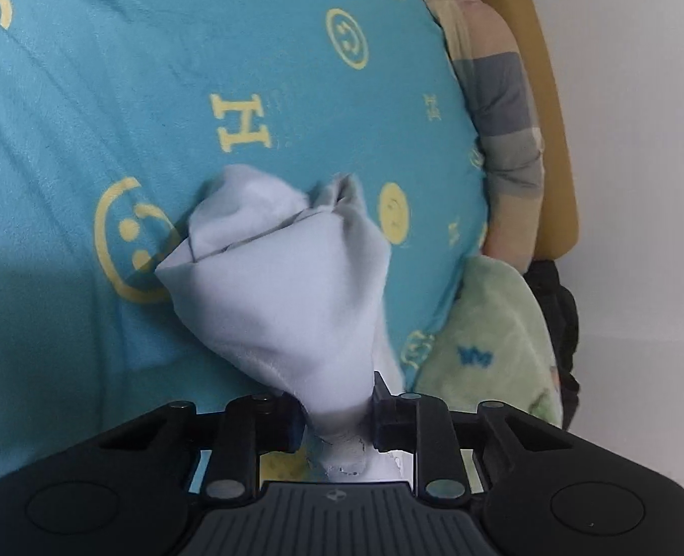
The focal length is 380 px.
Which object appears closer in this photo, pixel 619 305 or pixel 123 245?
pixel 123 245

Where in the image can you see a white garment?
(283, 286)

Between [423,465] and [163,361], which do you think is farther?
[163,361]

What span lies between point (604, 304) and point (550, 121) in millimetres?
689

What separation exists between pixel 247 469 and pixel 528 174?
777mm

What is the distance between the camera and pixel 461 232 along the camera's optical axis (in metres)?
0.603

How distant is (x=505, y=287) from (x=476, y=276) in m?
0.048

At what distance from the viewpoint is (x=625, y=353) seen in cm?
102.5

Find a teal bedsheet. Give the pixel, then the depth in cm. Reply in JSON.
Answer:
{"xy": [81, 139], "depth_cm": 14.8}

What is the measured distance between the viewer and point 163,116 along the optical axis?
187 millimetres

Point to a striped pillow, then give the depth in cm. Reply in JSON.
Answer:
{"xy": [504, 105], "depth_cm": 60.9}

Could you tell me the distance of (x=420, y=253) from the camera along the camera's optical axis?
46.9 cm

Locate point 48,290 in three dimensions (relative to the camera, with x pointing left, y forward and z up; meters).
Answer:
(0.142, 0.140, -0.005)

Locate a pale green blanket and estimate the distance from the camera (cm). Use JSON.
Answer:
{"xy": [489, 342], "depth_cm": 49.1}

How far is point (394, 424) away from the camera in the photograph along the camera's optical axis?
9.8 cm

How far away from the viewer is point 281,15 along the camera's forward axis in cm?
25.8

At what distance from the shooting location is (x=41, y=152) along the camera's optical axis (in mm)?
131

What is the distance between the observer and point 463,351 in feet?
1.622

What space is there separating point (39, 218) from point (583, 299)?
143.0 cm

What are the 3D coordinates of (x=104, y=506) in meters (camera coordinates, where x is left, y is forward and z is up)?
(0.041, 0.046, -0.039)

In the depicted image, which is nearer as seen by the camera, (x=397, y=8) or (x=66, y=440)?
(x=66, y=440)
